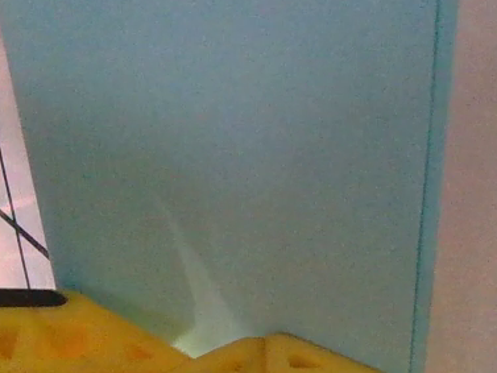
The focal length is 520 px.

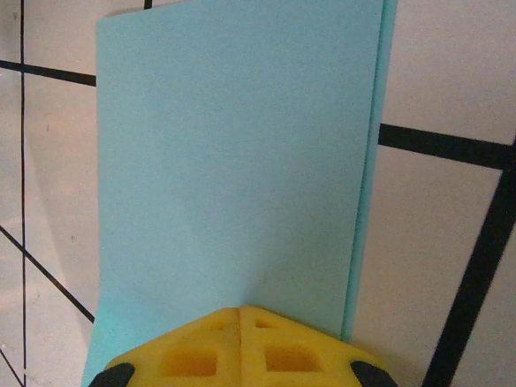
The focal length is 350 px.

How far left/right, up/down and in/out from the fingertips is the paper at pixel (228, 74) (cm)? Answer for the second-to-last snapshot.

1 cm to the left; 5 cm up; 1 cm forward.

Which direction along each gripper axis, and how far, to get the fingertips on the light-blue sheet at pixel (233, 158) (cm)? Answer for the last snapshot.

0 cm to the left; 4 cm up; 1 cm forward.

